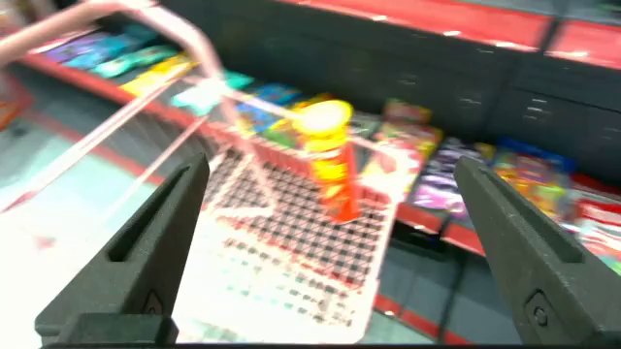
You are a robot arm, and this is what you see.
The photo places the spot at 571,170 at a depth of 73 cm.
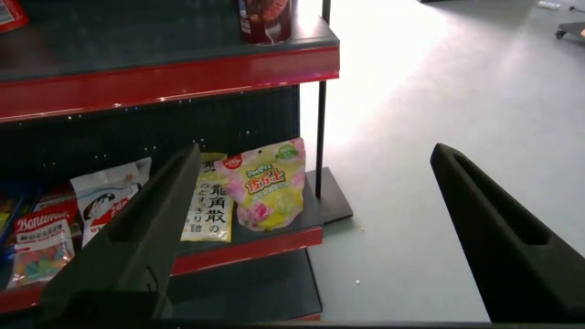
The photo places the spot at 447,79 at a depth of 204 cm.
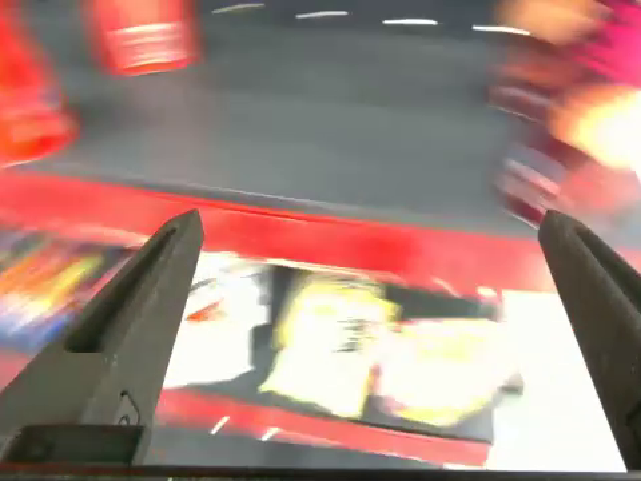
The photo places the spot at 199,405 at a depth of 64 cm.
